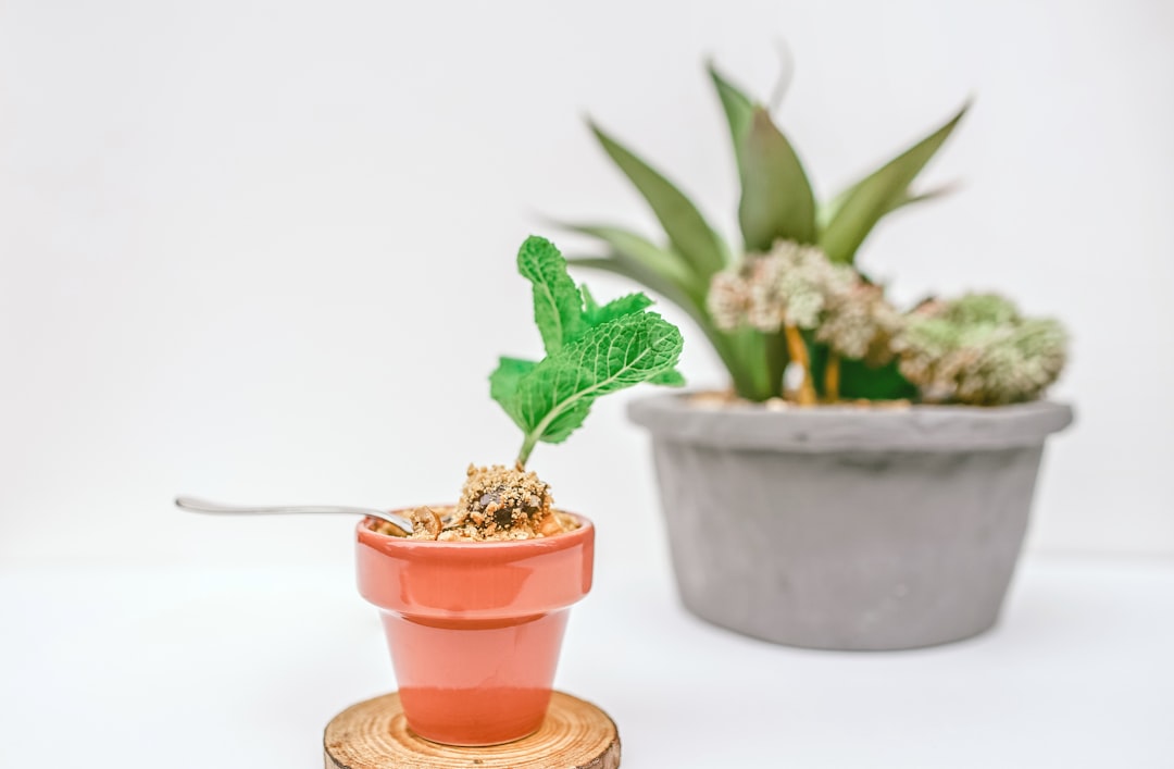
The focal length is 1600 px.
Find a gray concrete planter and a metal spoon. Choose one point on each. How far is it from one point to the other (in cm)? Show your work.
Gray concrete planter: at (847, 516), depth ≈ 56.3 cm
Metal spoon: at (288, 508), depth ≈ 45.1 cm
Offset across the image ≈ 17.6 cm
Depth offset = 56.3 − 45.1 = 11.2 cm
Distance = √(offset across the image² + depth offset²) = √(17.6² + 11.2²) = 20.9 cm
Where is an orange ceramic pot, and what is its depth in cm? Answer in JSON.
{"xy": [475, 627], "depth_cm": 44.2}
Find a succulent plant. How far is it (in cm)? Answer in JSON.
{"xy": [761, 232], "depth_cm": 59.5}
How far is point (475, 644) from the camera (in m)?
0.444
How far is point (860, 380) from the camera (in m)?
0.628
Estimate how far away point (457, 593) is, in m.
0.435
